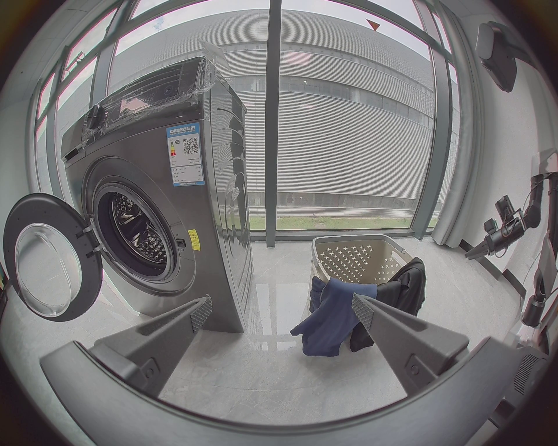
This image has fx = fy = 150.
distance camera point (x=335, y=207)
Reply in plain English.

I'd say 1.168 meters.

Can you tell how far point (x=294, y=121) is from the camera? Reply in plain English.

Around 0.866 meters.

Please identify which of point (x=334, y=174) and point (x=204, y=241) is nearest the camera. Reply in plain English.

That would be point (x=204, y=241).

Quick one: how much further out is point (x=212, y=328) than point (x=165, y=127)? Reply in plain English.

About 0.309 meters.

